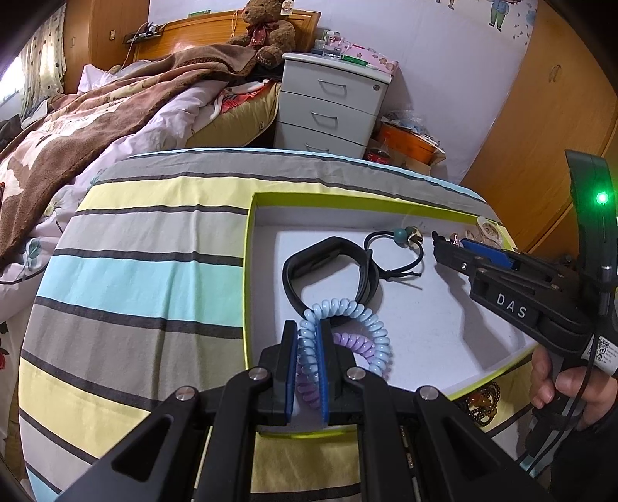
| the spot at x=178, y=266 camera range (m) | 0.151 |
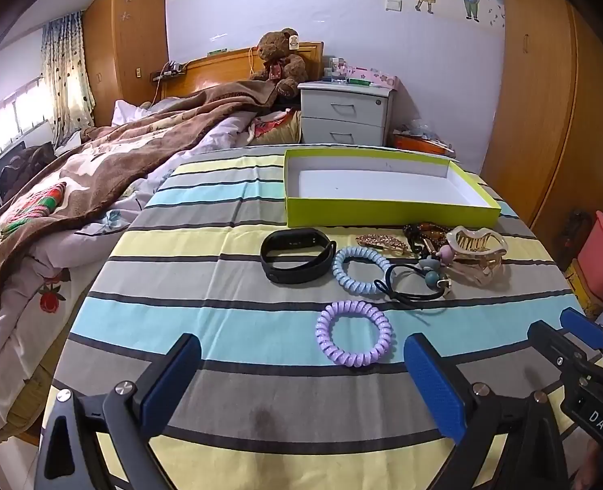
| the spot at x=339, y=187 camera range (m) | 0.318 |
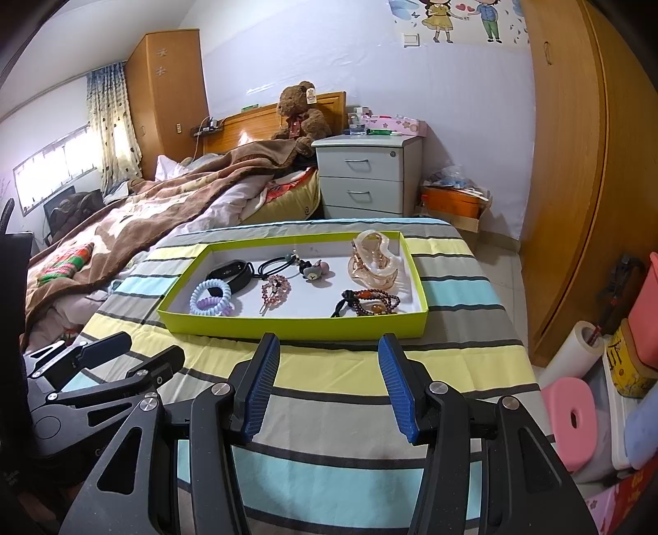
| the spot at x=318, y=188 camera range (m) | 1.129 |
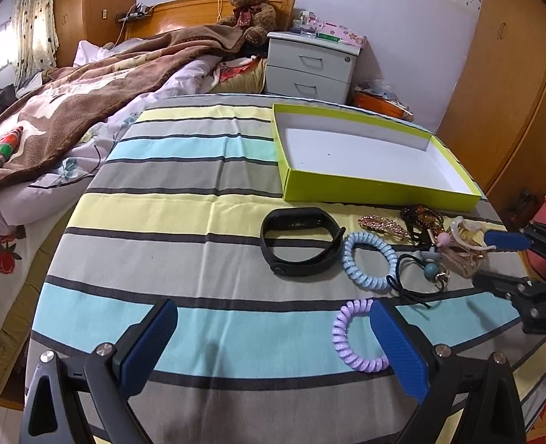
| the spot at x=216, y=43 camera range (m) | 0.793 |
